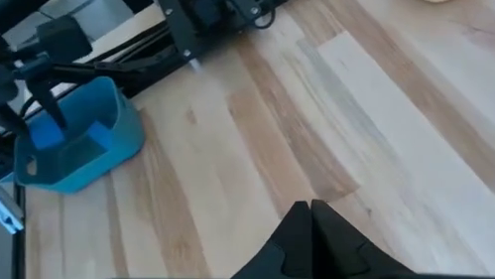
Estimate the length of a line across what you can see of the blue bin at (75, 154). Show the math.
Real size ≈ 16.1 cm
Edges: (16, 179), (131, 105)
Size in the image = √((131 − 16)² + (179 − 105)²) = 137 px
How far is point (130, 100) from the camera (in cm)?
47.0
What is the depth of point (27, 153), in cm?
41.4
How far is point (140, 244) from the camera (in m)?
0.36
